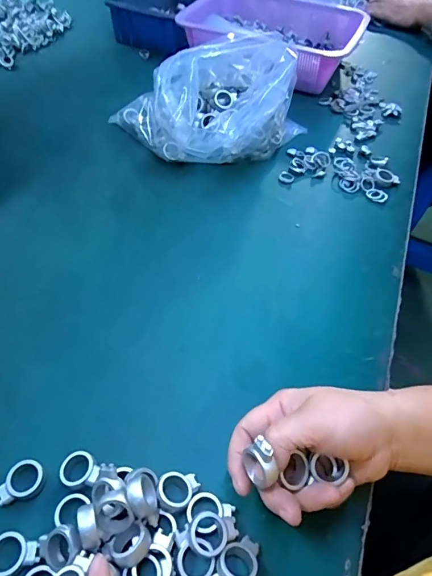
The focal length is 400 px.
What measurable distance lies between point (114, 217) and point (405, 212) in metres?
0.366

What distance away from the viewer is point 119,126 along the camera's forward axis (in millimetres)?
613

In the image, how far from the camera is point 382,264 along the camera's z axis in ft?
1.506

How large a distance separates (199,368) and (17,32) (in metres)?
0.772

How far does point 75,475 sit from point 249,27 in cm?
79.5

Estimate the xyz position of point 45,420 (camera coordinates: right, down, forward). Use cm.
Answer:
(-13.9, 10.8, 32.7)

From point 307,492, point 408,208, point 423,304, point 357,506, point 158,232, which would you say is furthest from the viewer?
point 423,304

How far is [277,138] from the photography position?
0.572 metres

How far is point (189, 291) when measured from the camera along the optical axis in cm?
42.2

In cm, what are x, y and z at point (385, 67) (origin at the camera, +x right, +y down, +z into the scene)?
(33.0, -42.9, 77.6)

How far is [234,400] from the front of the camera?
345mm

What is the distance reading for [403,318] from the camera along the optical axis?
1.312 m

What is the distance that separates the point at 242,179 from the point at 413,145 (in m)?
0.279

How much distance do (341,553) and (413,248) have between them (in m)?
1.142

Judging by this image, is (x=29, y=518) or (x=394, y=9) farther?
(x=394, y=9)

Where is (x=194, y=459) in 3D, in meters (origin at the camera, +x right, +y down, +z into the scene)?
(-0.017, 0.135, 0.315)

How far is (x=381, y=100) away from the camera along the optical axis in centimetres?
68.5

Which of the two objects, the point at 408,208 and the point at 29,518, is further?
the point at 408,208

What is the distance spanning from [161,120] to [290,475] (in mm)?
450

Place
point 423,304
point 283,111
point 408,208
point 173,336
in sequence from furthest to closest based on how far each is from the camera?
point 423,304 > point 283,111 > point 408,208 > point 173,336

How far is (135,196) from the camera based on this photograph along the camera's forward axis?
0.512 meters

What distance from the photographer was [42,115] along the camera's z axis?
2.046ft

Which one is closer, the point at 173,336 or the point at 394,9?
the point at 173,336
